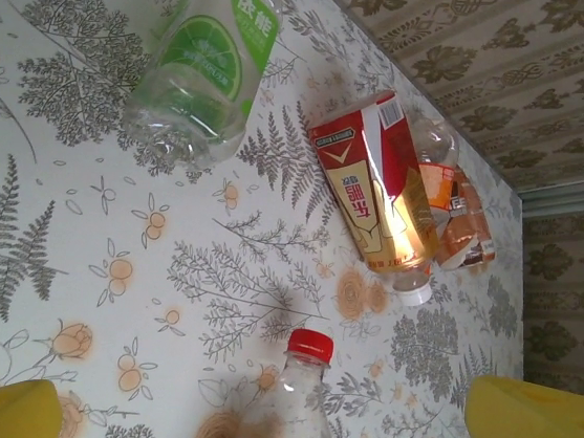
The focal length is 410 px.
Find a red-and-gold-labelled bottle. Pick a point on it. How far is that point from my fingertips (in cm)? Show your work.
Where the fingertips would meet: pixel (262, 397), depth ~ 9.4 cm
Red-and-gold-labelled bottle: pixel (375, 196), depth ~ 31.7 cm
Ahead = object depth - fingertip depth = 31.7 - 9.4 = 22.3 cm
Right of the fingertips ~ 9.3 cm
Down from the fingertips ~ -7.4 cm
Total distance = sqrt(ahead**2 + right**2 + down**2) = sqrt(22.3**2 + 9.3**2 + (-7.4)**2) = 25.3 cm
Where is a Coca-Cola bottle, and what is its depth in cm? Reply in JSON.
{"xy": [284, 437], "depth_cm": 23.4}
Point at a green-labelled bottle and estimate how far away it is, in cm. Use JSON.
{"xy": [203, 69], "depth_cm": 20.5}
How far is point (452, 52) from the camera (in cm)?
47.4
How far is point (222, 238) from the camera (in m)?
0.275
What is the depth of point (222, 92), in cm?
21.3
